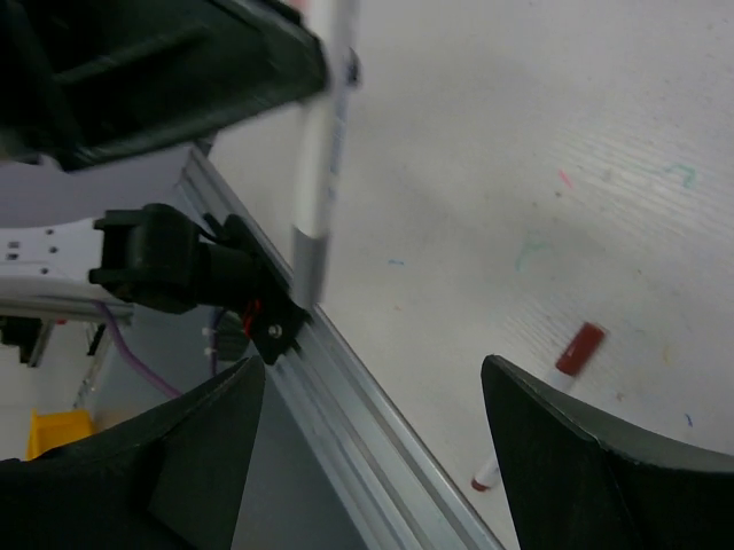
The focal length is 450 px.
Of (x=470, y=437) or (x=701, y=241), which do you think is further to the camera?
(x=470, y=437)

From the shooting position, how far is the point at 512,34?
31.7cm

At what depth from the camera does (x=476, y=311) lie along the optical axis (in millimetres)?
304

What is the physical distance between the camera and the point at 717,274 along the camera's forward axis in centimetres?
21.5

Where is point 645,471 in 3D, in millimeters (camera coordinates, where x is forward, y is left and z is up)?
(63, -38, -27)

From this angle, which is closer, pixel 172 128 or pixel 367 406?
pixel 172 128

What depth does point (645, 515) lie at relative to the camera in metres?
0.064

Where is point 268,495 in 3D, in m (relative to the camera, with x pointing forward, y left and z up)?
(0.420, 0.101, -0.200)

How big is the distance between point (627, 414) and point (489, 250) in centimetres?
12.7

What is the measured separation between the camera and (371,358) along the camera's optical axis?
1.189 ft

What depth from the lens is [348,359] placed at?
37.7 centimetres

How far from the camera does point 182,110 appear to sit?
5.27 inches

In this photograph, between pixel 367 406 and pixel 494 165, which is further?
pixel 367 406

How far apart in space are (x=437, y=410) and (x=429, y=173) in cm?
17.7

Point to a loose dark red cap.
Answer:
(579, 346)

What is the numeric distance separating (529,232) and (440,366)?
0.357 feet

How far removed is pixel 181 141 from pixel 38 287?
12.44 inches

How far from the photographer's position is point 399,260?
35.7 centimetres
